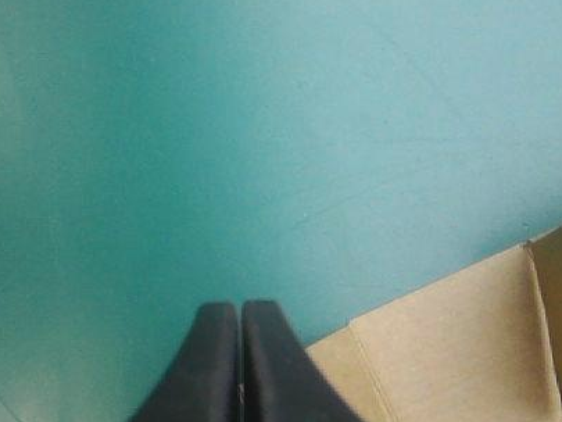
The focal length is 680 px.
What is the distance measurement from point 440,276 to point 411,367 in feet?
0.164

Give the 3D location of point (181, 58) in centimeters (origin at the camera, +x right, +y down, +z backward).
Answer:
(-6.0, -9.2, -40.5)

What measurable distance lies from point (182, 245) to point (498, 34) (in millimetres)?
219

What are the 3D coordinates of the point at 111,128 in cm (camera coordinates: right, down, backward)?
(-10.0, -4.9, -39.9)

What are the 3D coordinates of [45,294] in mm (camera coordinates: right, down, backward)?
(-133, 47, -382)

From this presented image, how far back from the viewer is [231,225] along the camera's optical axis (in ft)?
1.269

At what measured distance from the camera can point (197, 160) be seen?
0.394 meters

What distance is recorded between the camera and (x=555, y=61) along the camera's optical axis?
39.9 centimetres

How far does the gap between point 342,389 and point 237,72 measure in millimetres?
187

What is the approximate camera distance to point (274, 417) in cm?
8.2

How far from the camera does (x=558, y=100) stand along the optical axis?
39.5cm

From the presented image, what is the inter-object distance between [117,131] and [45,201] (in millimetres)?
59

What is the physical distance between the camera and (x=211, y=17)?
410mm

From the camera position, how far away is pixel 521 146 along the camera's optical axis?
1.281ft

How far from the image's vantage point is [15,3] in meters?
0.414

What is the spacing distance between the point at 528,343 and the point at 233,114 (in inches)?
7.87

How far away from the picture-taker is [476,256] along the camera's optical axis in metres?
0.381

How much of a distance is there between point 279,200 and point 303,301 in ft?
0.189
